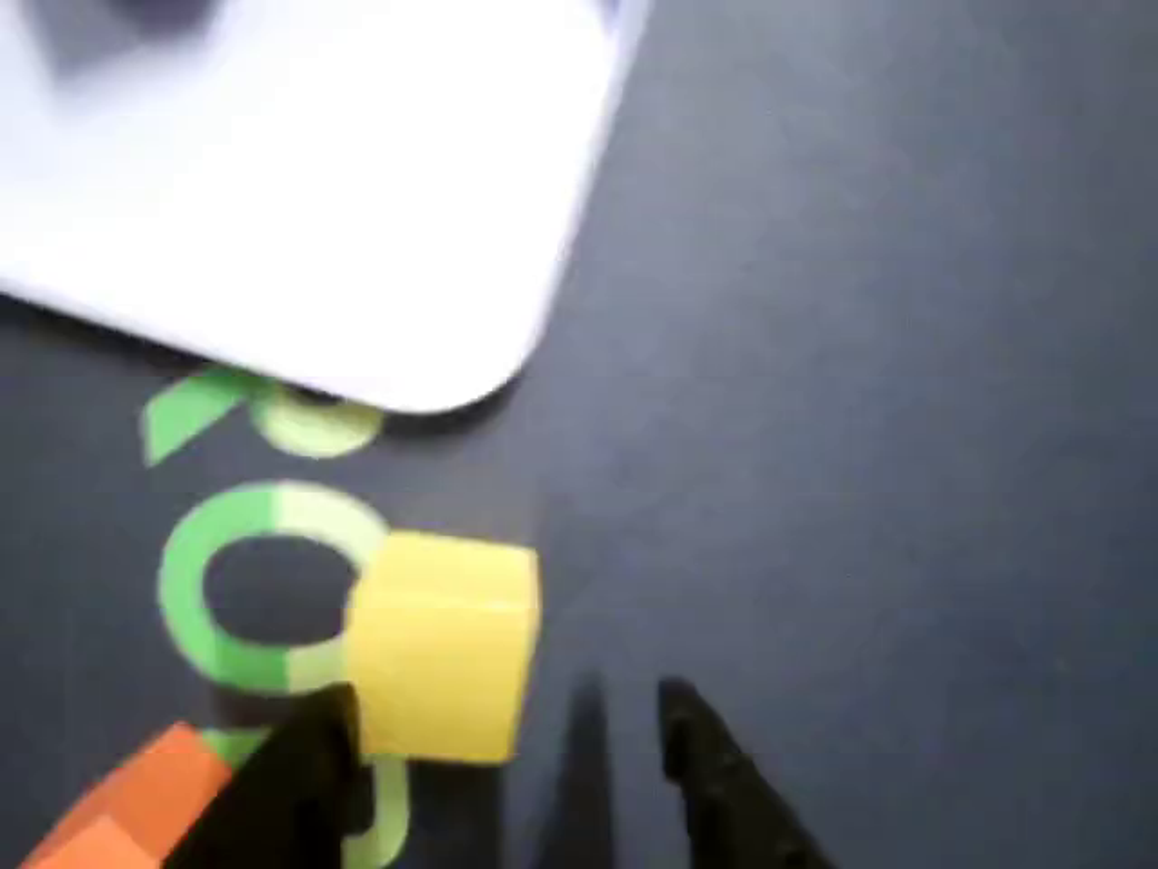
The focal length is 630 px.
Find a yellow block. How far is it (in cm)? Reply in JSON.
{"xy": [444, 607], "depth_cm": 9.7}
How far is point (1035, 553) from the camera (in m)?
0.129
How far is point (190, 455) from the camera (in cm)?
10.9
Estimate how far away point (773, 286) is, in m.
0.112
